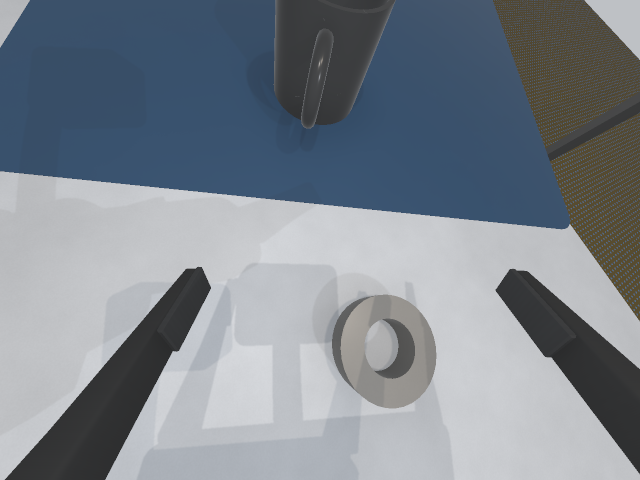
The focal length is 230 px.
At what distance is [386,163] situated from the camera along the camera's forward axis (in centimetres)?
19.9

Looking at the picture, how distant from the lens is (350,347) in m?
0.129

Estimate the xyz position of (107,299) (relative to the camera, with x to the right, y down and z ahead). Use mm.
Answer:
(-119, 33, 128)

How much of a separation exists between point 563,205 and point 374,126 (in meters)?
0.208

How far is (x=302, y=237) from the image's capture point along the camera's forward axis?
163 millimetres

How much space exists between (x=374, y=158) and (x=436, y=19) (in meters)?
0.242

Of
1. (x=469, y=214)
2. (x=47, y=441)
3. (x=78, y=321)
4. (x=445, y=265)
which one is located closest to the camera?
(x=47, y=441)

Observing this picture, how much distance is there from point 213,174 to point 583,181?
8.295 ft

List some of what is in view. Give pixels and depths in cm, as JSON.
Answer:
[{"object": "mug", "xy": [345, 60], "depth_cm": 14.8}]

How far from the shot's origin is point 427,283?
17.3cm

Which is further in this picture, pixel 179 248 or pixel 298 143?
pixel 298 143

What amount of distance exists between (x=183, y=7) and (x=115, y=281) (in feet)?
0.794

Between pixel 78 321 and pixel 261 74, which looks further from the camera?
pixel 261 74

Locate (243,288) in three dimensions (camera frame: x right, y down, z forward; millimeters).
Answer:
(-48, 31, 145)

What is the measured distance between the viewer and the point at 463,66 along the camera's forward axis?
0.267 m

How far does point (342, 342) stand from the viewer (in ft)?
0.423

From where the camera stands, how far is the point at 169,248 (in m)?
0.143

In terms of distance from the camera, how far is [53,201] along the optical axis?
0.450ft
